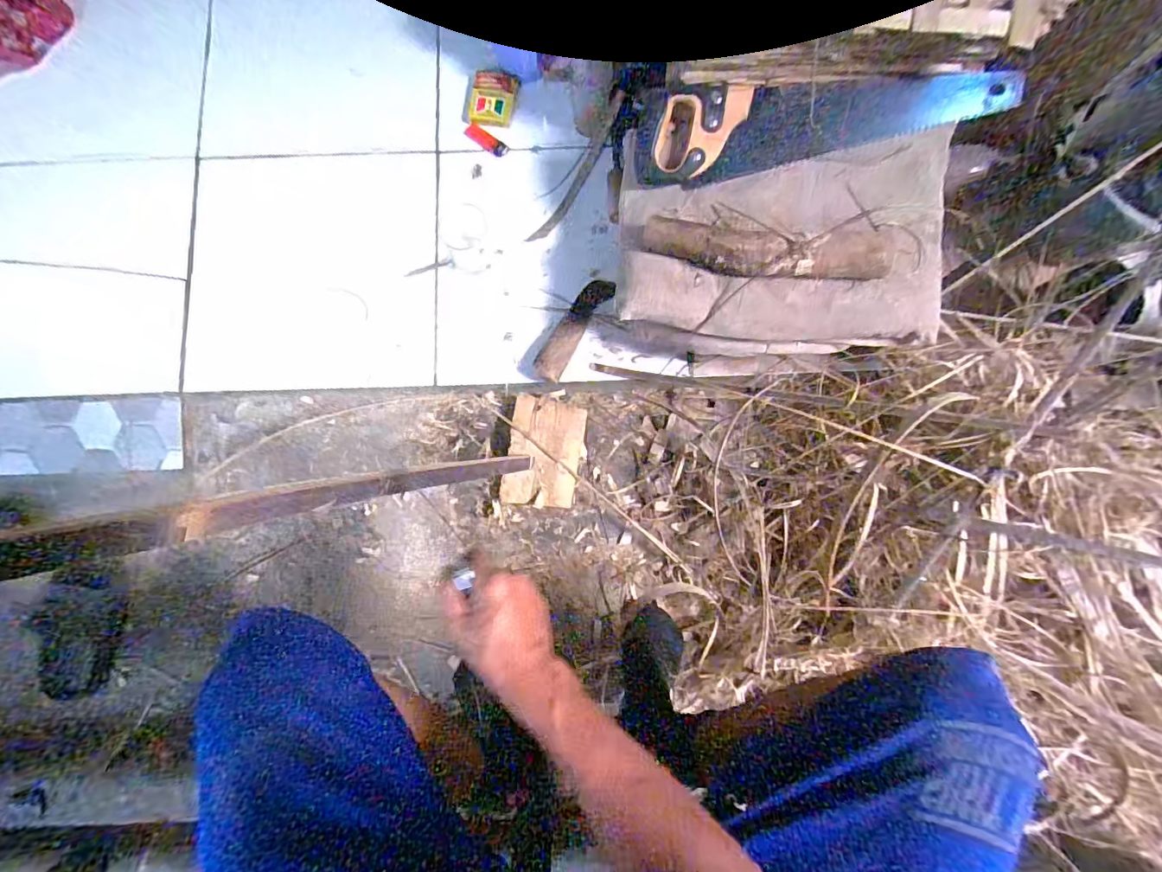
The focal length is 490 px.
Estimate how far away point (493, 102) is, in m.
0.799
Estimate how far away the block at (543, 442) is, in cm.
77.0
